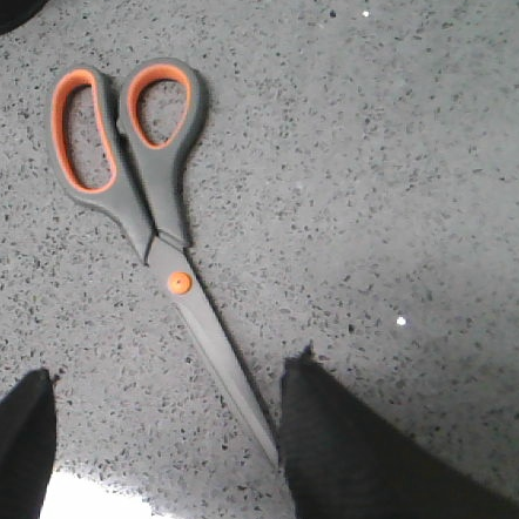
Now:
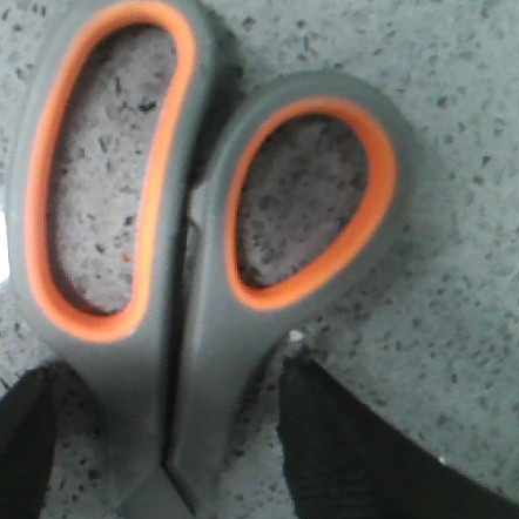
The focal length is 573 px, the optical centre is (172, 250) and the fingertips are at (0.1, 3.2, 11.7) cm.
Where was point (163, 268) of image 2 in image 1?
[117, 153]
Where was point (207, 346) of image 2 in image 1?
[146, 171]
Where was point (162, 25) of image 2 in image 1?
[82, 79]
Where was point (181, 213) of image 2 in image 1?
[116, 134]
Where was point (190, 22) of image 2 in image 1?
[90, 70]
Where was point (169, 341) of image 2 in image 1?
[134, 181]
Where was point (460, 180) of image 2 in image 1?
[229, 76]
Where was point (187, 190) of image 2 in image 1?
[115, 125]
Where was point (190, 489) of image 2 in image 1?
[174, 237]
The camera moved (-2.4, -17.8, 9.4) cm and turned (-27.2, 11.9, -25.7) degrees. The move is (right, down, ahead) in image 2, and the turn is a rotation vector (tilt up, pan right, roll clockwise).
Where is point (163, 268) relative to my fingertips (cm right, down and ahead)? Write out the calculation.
In image 1: (117, 153)
Lens distortion: small
With the camera's turn undone = (117, 153) rotated by (27.2, -11.9, 25.7) degrees = (101, -232)
Shift in y = -232 - 268 = -500 px
Pixels from centre = -232 - 250 = -482 px
Depth = (focal length · move down - pixels from centre · move ahead) / shift = (573 · (-17.8) - (-482) · 9.4) / (-500) = (-10199.4 - (-4530.8)) / (-500) = -5668.6 / (-500) = 11.3 cm
Right of the camera = (x - centre x) · depth / focal length = (163 - 172) · 11.3 / 573 = -0.2 cm
Down from the camera = (y - centre y) · depth / focal length = (268 - 250) · 11.3 / 573 = 0.4 cm
Offset = (right, down, depth) - fingertips = (-0.2, 0.4, 11.3) - (0.1, 3.2, 11.7) = (-0.3, -2.8, -0.4) cm
Would the fingertips close on that exact spot? no
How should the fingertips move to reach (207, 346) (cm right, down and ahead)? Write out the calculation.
In image 1: (146, 171)
Lens distortion: small
With the camera's turn undone = (146, 171) rotated by (27.2, -11.9, 25.7) degrees = (125, -185)
Shift in y = -185 - 346 = -531 px
Pixels from centre = -185 - 250 = -435 px
Depth = (focal length · move down - pixels from centre · move ahead) / shift = (573 · (-17.8) - (-435) · 9.4) / (-531) = (-10199.4 - (-4089)) / (-531) = -6110.4 / (-531) = 11.5 cm
Right of the camera = (x - centre x) · depth / focal length = (207 - 172) · 11.5 / 573 = 0.7 cm
Down from the camera = (y - centre y) · depth / focal length = (346 - 250) · 11.5 / 573 = 1.9 cm
Offset = (right, down, depth) - fingertips = (0.7, 1.9, 11.5) - (0.1, 3.2, 11.7) = (0.6, -1.3, -0.2) cm
Would the fingertips close on that exact spot? maybe
